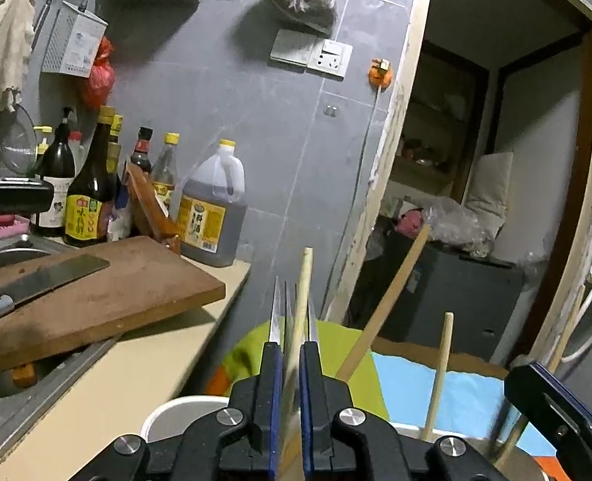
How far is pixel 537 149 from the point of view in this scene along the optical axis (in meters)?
1.240

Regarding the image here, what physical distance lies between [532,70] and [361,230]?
1.592m

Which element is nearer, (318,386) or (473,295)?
(318,386)

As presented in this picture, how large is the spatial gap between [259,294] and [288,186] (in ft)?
0.842

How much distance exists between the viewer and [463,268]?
111.9 centimetres

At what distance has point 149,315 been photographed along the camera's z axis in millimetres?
332

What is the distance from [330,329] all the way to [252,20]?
0.690 m

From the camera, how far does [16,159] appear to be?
0.475 m

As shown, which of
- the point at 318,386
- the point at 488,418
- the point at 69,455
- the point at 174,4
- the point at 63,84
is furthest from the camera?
the point at 174,4

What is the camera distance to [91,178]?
20.42 inches

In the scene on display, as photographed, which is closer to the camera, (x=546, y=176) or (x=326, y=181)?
(x=326, y=181)

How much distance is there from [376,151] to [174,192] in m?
0.465

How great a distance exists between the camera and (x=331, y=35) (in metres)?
0.652

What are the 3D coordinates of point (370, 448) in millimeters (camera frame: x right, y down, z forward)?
(17, 47, 62)

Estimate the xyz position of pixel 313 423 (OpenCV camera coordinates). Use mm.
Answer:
(5, 46, 73)

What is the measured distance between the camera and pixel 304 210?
2.393ft

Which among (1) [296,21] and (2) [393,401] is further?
(1) [296,21]

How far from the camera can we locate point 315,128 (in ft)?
2.283

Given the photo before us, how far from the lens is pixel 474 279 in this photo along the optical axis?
1.131 meters

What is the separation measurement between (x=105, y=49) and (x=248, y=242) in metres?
0.594

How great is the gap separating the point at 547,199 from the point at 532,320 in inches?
23.05

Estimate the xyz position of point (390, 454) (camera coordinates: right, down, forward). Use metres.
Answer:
(0.022, 0.047, 0.060)

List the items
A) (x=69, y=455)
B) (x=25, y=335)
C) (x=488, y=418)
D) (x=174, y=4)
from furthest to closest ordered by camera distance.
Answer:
1. (x=174, y=4)
2. (x=488, y=418)
3. (x=25, y=335)
4. (x=69, y=455)
